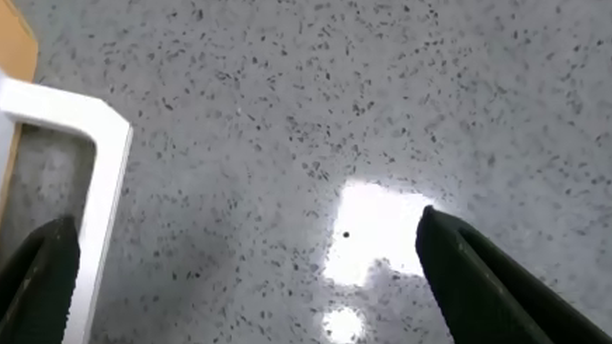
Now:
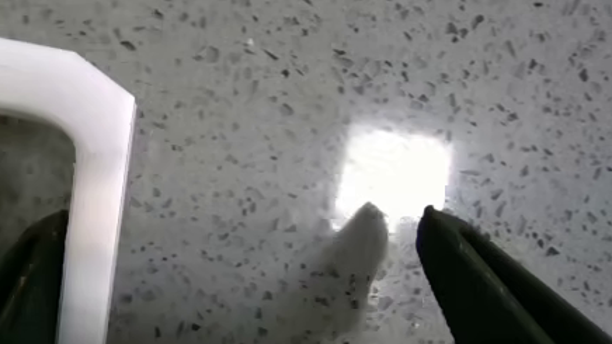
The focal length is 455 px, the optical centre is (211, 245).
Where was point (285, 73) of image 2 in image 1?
[258, 127]
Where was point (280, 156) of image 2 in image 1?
[253, 174]
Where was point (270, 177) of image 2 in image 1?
[246, 187]
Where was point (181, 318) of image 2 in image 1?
[188, 268]
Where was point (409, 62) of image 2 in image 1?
[330, 125]
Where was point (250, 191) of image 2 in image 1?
[234, 194]
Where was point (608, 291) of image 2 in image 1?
hidden
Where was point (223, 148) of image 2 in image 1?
[220, 168]
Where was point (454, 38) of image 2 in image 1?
[357, 114]
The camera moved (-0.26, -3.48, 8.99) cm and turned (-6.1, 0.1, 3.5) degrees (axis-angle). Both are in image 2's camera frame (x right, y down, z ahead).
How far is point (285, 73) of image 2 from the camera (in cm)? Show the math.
Match in image 1: (258, 127)
Lens distortion: small
Without the rotation = (258, 127) rotated by (6.1, -0.1, -3.5) degrees = (250, 71)
Shift in x = 250 - 285 = -35 px
Pixels from centre = 250 - 211 = 39 px
Depth = (focal length × move right - pixels from centre × move ahead) / shift = (455 × (-0.26) - 39 × 8.99) / (-35) = (-118.3 - 350.61) / (-35) = -468.91 / (-35) = 13.4 cm
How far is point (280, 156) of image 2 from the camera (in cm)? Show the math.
Match in image 1: (253, 174)
Lens distortion: small
Without the rotation = (253, 174) rotated by (6.1, -0.1, -3.5) degrees = (247, 121)
Shift in y = 121 - 156 = -35 px
Pixels from centre = 121 - 245 = -124 px
Depth = (focal length × move down - pixels from centre × move ahead) / shift = (455 × (-3.48) - (-124) × 8.99) / (-35) = (-1583.4 - (-1114.76)) / (-35) = -468.64 / (-35) = 13.4 cm
